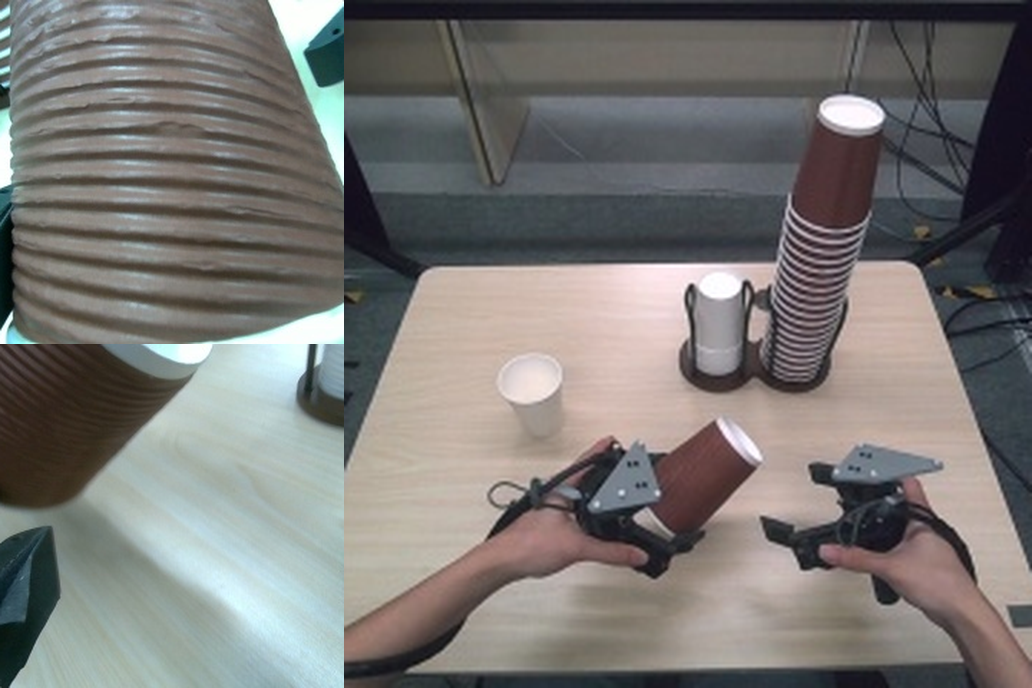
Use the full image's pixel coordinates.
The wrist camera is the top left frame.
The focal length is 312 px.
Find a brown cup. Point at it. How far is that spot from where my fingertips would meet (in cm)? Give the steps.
Where the fingertips would meet: at (173, 193), depth: about 11.4 cm
Brown cup: at (174, 178), depth: about 5.0 cm
Forward = object depth - fingertip depth = 5.0 - 11.4 = -6.4 cm
Right of the fingertips: about -0.5 cm
Down from the fingertips: about -0.6 cm
Distance = sqrt(forward^2 + right^2 + down^2) = sqrt((-6.4)^2 + (-0.5)^2 + (-0.6)^2) = 6.4 cm
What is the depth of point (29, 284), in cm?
5.8
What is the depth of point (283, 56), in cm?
6.7
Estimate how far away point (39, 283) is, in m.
0.056
